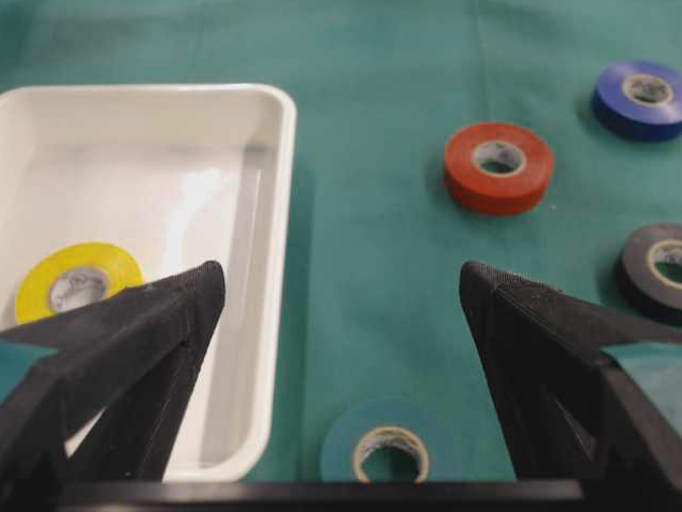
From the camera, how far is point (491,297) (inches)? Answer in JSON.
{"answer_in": 5.5}
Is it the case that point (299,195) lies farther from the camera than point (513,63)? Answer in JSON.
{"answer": false}
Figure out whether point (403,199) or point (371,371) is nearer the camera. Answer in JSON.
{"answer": "point (371,371)"}
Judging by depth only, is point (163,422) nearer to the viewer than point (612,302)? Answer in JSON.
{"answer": true}
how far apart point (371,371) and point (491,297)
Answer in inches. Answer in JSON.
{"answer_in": 10.6}
